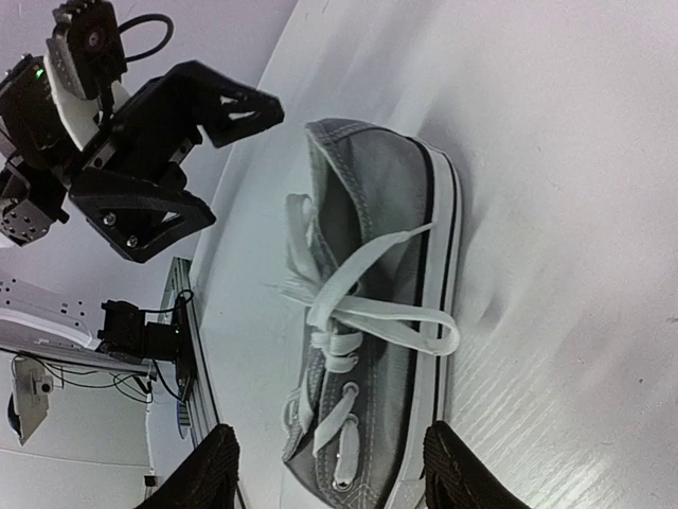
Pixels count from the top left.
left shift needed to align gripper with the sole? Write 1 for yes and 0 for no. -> 0
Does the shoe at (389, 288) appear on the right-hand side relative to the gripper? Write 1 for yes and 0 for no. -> 1
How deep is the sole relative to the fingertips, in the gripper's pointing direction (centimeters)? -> 4.5 centimetres.
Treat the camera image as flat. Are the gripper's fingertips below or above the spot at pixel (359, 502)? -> Above.
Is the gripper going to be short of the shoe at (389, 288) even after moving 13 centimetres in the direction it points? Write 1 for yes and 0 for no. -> 0
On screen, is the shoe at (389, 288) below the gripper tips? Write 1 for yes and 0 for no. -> 0.
